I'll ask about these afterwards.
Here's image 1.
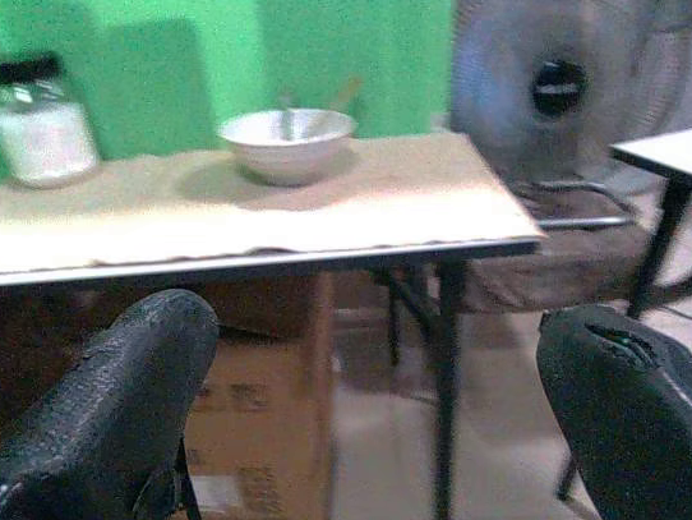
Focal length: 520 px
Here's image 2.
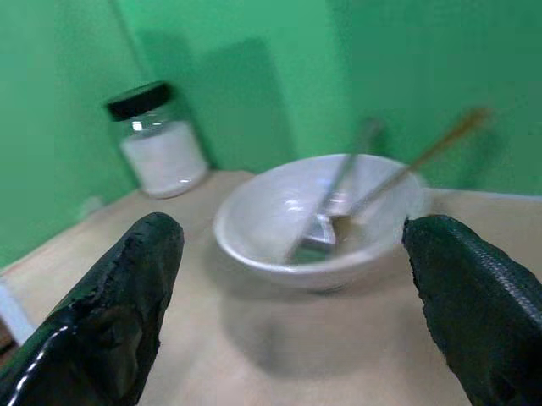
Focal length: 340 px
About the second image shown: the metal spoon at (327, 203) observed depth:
310mm
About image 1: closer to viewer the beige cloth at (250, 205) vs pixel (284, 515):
the beige cloth at (250, 205)
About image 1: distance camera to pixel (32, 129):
622mm
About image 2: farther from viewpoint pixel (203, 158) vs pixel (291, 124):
pixel (203, 158)
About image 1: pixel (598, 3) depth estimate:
913mm
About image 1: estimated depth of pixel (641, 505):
70mm
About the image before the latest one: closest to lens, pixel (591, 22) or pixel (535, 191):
pixel (591, 22)
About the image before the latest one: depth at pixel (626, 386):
73mm
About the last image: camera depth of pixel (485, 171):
286mm
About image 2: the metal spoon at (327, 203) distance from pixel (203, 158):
274mm
